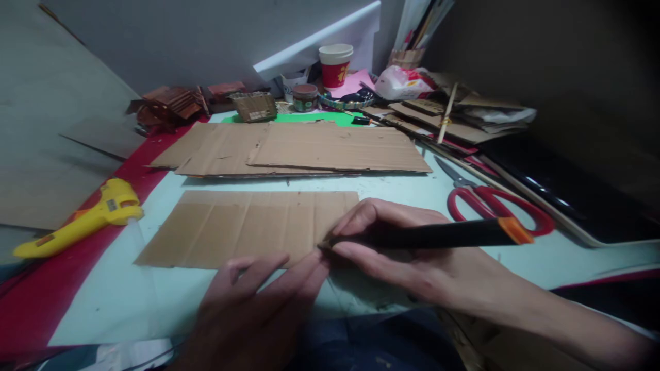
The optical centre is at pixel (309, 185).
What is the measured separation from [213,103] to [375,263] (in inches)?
22.24

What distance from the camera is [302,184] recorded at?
23.9cm

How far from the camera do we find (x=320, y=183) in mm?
236

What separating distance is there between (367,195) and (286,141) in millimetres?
173

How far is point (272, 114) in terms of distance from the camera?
361mm

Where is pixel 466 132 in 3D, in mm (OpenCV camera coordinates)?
(236, -106, 242)

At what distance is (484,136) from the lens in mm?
233

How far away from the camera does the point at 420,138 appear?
0.292 meters

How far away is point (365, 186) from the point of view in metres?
0.229

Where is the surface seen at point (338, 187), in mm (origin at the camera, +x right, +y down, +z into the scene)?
(40, 4, 228)

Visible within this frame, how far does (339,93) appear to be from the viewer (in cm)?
40.4

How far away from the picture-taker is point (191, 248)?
0.572ft

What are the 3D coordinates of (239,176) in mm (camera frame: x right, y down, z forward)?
(-101, -17, 230)

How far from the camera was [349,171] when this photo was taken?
0.229m

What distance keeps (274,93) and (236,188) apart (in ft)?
1.359

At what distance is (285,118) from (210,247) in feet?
1.203
